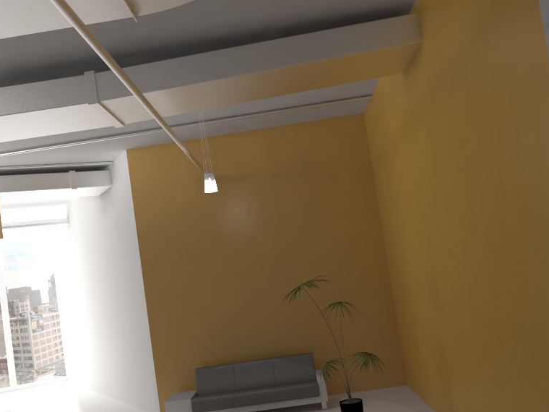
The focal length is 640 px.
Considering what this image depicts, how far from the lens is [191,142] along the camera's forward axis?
10.8 metres

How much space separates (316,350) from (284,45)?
5.62 metres

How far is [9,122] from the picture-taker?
262 inches

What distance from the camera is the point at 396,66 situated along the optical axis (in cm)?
706

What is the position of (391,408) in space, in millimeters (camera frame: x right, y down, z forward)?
(1612, 2801, 8817)

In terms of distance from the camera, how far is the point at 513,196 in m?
4.50

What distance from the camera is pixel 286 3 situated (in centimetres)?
598

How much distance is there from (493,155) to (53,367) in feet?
50.4

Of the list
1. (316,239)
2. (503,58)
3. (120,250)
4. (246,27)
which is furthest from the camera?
(120,250)

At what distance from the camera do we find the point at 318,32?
6.41 meters

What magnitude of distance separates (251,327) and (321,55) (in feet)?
17.7

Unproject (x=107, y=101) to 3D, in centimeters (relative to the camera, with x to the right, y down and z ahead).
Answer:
(-168, -105, 645)

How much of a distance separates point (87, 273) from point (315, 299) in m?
6.05

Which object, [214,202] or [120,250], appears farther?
[120,250]

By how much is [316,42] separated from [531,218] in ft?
9.95

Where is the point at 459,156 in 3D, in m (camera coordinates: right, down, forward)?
(1.60, -0.43, 5.63)

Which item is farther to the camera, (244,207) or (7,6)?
(244,207)

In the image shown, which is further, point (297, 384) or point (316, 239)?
point (316, 239)

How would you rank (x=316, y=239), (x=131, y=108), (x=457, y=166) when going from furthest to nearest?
(x=316, y=239), (x=131, y=108), (x=457, y=166)

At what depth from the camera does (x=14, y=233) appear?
1729 cm

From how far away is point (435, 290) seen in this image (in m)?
7.32

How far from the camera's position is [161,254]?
34.8 ft

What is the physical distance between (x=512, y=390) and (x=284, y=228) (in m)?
5.88
